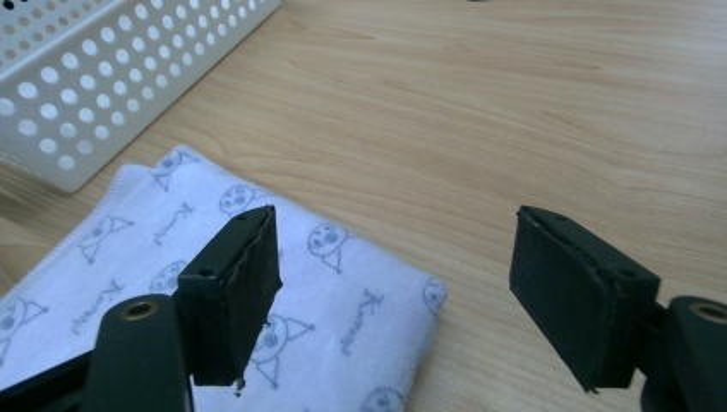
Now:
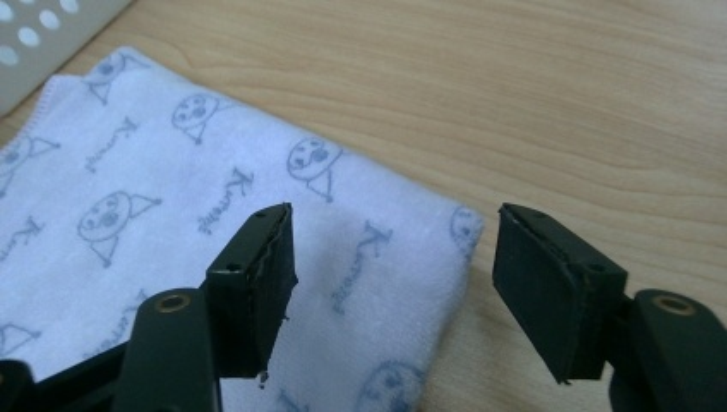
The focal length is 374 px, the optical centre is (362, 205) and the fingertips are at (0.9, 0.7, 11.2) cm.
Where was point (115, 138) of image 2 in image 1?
[175, 218]
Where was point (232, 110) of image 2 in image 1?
[265, 199]
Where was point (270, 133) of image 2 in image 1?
[294, 219]
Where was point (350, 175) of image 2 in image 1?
[354, 254]
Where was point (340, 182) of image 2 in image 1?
[346, 259]
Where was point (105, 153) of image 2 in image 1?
[168, 230]
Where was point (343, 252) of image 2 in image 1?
[349, 310]
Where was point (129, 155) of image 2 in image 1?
[187, 232]
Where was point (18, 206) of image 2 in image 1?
[103, 271]
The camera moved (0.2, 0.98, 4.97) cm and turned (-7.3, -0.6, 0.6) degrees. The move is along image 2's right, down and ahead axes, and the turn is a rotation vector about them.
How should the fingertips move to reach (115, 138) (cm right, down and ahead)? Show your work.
In image 1: (175, 218)
Lens distortion: small
Corrected for the turn = (175, 218) rotated by (7.3, 0.6, -0.6) degrees = (179, 172)
Parallax in x = 179 - 115 = 64 px
Pixels from centre = 179 - 362 = -183 px
Depth = (focal length * move right - pixels from centre * move ahead) / parallax = (374 * 0.2 - (-183) * 4.97) / 64 = (74.8 - (-909.51)) / 64 = 984.31 / 64 = 15.4 cm
Right of the camera = (x - centre x) * depth / focal length = (115 - 362) * 15.4 / 374 = -10.2 cm
Down from the camera = (y - centre y) * depth / focal length = (138 - 205) * 15.4 / 374 = -2.8 cm
From the fingertips = (right, down, depth) - fingertips = (-10.2, -2.8, 15.4) - (0.9, 0.7, 11.2) = (-11.1, -3.5, 4.2) cm
If I closed now, would that point be between the fingertips? no
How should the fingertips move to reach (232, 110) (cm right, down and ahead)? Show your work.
In image 1: (265, 199)
Lens distortion: small
Corrected for the turn = (265, 199) rotated by (7.3, 0.6, -0.6) degrees = (268, 152)
Parallax in y = 152 - 110 = 42 px
Pixels from centre = 152 - 205 = -53 px
Depth = (focal length * move down - pixels from centre * move ahead) / parallax = (374 * 0.98 - (-53) * 4.97) / 42 = (366.52 - (-263.41)) / 42 = 629.93 / 42 = 15.0 cm
Right of the camera = (x - centre x) * depth / focal length = (232 - 362) * 15.0 / 374 = -5.2 cm
Down from the camera = (y - centre y) * depth / focal length = (110 - 205) * 15.0 / 374 = -3.8 cm
From the fingertips = (right, down, depth) - fingertips = (-5.2, -3.8, 15.0) - (0.9, 0.7, 11.2) = (-6.1, -4.5, 3.8) cm
If I closed now, would that point be between the fingertips? no
